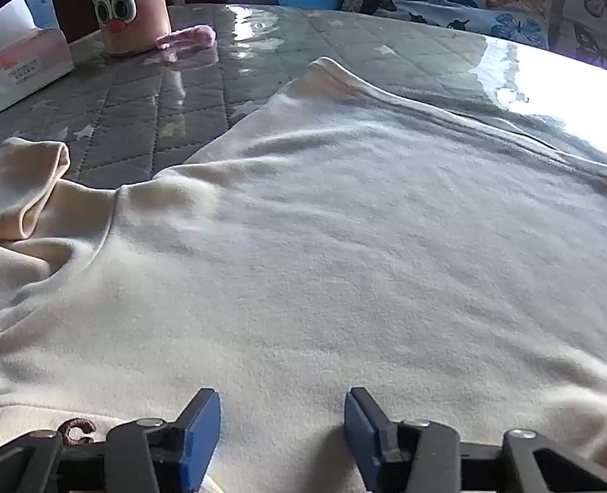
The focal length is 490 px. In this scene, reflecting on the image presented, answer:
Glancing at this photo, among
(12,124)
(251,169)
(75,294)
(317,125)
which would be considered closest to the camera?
(75,294)

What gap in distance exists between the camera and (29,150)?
0.915 ft

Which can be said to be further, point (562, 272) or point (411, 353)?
point (562, 272)

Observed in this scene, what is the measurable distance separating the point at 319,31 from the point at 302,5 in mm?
1053

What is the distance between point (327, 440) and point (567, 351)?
0.357 ft

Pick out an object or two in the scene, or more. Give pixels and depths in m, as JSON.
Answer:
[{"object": "tissue box", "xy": [16, 71], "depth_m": 0.438}]

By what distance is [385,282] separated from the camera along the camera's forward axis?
0.218 meters

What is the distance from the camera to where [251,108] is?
0.366 m

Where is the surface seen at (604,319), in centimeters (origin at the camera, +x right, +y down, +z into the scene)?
(13.9, 3.1, 19.3)

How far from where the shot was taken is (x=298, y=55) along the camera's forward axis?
0.456m

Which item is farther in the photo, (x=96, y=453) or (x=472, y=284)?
(x=472, y=284)

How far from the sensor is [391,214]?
25.6cm

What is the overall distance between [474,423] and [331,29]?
0.477m

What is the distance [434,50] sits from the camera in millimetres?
459

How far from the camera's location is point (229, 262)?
0.766ft

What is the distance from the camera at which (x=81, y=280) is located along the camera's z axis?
0.215m

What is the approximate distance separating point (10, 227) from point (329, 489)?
0.218 m

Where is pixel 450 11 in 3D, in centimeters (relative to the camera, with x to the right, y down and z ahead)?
(48.8, -78.4, 143.5)
